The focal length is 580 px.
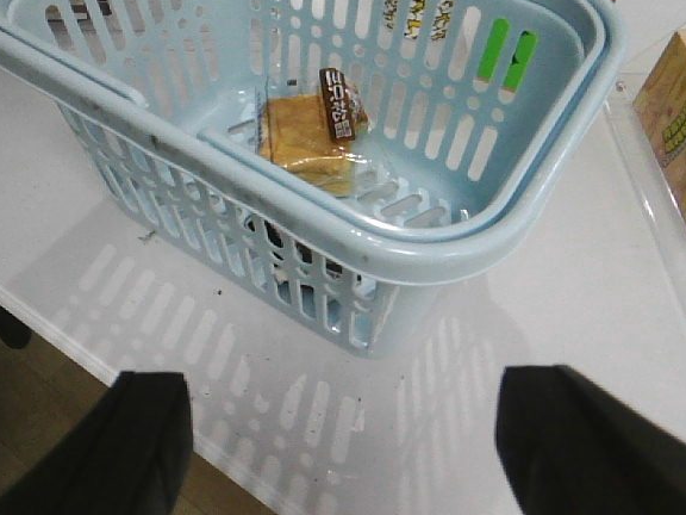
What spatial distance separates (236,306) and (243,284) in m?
0.018

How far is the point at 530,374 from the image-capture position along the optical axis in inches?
4.05

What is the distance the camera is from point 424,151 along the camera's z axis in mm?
464

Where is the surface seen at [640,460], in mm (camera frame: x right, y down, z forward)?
(38, 26, 77)

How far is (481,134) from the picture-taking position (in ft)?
1.384

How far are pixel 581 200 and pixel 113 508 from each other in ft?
1.584

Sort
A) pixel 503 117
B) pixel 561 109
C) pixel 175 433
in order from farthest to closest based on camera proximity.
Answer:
pixel 503 117 > pixel 561 109 > pixel 175 433

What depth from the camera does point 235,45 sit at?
48.8 cm

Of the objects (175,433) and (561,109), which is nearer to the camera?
(175,433)

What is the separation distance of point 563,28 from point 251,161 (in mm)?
207

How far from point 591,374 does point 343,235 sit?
10.37 inches

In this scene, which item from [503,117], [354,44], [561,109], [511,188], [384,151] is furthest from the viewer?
[384,151]

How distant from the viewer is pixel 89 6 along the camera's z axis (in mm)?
362

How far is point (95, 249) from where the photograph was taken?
0.437 meters

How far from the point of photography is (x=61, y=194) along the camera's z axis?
0.461 metres

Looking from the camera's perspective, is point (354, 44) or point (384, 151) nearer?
point (354, 44)

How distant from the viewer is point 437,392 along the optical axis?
396 millimetres

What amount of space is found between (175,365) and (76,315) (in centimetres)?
8.1

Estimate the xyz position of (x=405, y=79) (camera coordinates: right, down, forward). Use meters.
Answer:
(0.045, -0.129, 0.427)

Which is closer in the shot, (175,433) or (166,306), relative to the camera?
(175,433)

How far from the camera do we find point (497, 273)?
450mm

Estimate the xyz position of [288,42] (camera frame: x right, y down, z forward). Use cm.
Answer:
(-4.3, -17.1, 46.6)

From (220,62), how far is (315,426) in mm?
306
